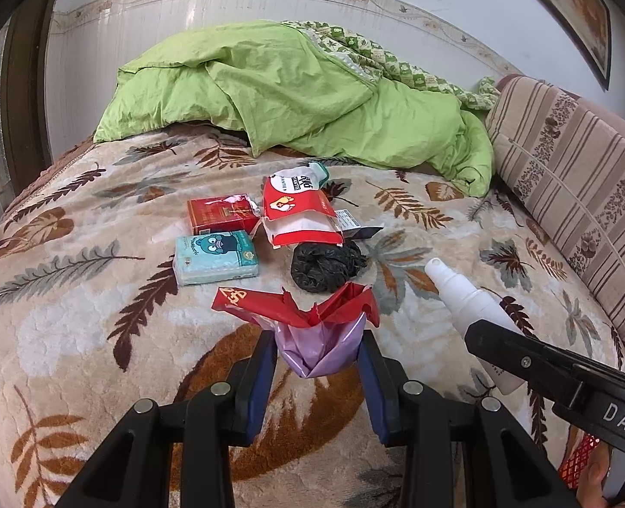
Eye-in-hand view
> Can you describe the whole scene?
A gripper reaches over a bed covered with a beige, leaf-patterned blanket, holding a crumpled red and purple wrapper. Several small packets, a crumpled black bundle and a white bottle lie on the bed. A rumpled green cover is heaped at the back, with a striped, patterned cushion or seat back on the right.
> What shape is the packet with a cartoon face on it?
It is roughly rectangular, like a small soft brick with rounded edges.
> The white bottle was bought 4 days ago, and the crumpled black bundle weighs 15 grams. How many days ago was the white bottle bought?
The white bottle was bought 4 days ago.
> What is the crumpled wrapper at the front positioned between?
It is between the two dark jaws of the gripper.
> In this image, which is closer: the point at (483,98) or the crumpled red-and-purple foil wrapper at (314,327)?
The crumpled red-and-purple foil wrapper at (314,327)
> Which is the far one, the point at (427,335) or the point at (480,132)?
The point at (480,132)
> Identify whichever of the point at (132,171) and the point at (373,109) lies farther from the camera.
The point at (373,109)
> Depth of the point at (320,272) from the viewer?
23.5cm
